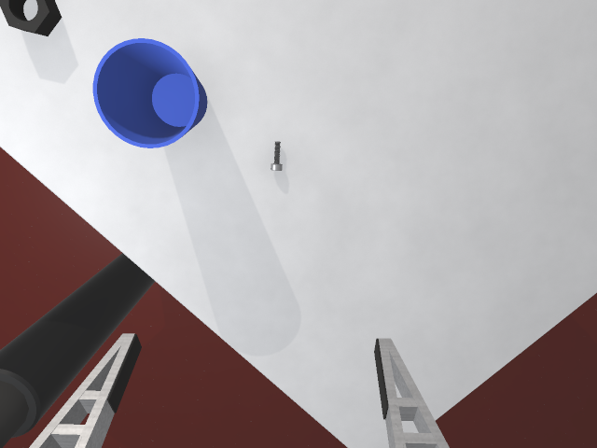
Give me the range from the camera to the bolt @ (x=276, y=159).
15.9 in
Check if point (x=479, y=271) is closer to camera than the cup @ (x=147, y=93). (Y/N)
N
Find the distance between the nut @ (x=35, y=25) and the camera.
14.1 in
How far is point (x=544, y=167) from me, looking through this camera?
16.5 in
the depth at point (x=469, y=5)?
15.0 in
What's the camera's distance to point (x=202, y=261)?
17.2 in
